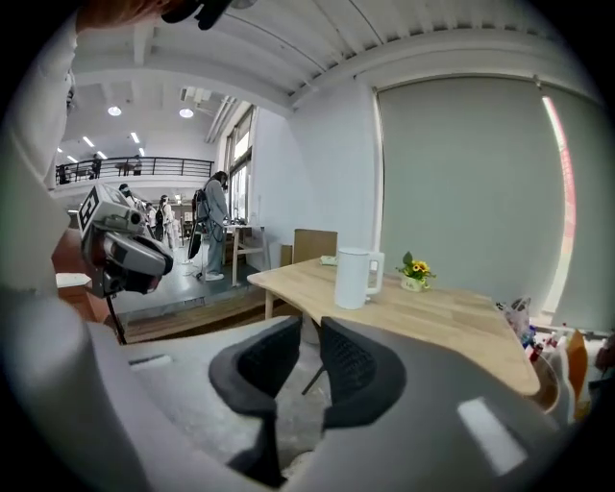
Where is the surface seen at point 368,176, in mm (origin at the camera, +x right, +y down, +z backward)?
(510, -580, -1120)

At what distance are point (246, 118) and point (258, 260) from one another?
4.805 m

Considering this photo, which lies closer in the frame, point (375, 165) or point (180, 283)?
point (375, 165)

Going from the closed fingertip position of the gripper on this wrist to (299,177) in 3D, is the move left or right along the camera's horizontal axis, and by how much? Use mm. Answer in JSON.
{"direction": "left", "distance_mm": 109}

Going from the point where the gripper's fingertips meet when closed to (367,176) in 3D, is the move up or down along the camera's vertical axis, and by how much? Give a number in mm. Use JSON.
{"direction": "up", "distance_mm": 635}

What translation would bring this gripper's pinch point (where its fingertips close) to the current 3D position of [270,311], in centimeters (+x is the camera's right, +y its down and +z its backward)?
(-25.4, 41.0, -81.5)

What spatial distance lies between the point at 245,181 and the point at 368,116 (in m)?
3.509

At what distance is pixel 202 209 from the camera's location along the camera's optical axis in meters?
1.475

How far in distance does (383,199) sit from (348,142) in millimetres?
646

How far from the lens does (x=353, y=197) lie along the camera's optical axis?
4.114 ft

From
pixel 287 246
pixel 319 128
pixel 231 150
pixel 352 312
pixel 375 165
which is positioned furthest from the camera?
pixel 231 150

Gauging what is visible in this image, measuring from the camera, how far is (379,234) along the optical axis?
1.288 metres

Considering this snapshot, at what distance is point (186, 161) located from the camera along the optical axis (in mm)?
4895

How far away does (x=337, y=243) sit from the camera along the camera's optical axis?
1.427 meters

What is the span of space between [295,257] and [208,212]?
1223 mm

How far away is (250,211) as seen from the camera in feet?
9.159

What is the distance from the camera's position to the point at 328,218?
1476mm

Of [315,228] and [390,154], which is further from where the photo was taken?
[315,228]

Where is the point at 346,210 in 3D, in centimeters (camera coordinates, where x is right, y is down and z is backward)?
(35.4, -31.3, -131.7)

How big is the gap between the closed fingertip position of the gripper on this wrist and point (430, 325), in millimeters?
618

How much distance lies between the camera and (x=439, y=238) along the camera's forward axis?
926 millimetres

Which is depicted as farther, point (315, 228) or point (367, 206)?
point (315, 228)

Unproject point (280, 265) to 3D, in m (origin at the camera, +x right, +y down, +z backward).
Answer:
(-0.412, 0.311, -2.058)

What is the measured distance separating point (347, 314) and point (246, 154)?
4384 mm

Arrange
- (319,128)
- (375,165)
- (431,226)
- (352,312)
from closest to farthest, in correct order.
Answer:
(352,312)
(431,226)
(375,165)
(319,128)

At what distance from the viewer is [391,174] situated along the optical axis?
1.141 meters

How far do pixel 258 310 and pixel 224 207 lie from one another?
1.357m
